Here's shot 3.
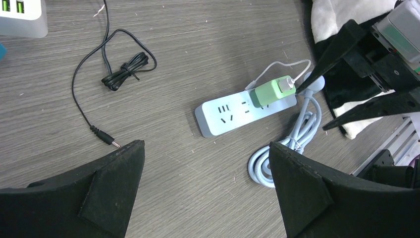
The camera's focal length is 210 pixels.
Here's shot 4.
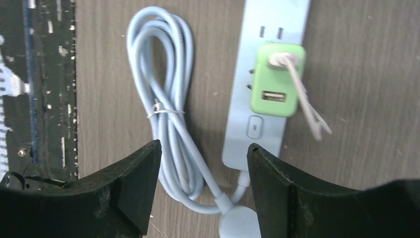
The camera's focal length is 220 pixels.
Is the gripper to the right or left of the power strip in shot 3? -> right
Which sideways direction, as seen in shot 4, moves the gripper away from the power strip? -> left
